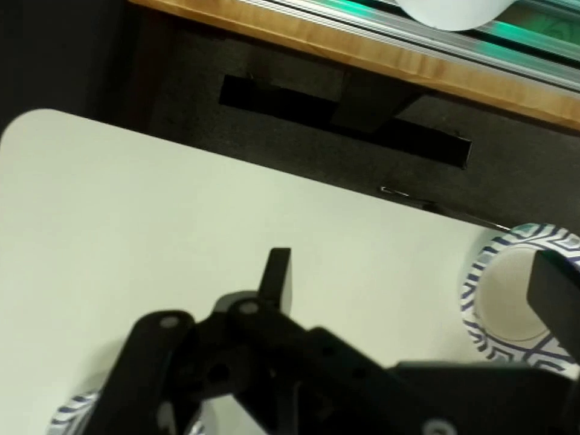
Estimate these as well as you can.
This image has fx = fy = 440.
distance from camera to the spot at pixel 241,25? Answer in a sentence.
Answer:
From the lens, the spot at pixel 241,25 is about 45.0 centimeters away.
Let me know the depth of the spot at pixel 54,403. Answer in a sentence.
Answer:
The picture puts the spot at pixel 54,403 at a depth of 45.0 centimeters.
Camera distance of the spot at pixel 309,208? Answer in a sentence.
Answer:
The spot at pixel 309,208 sits 44.1 centimeters from the camera.
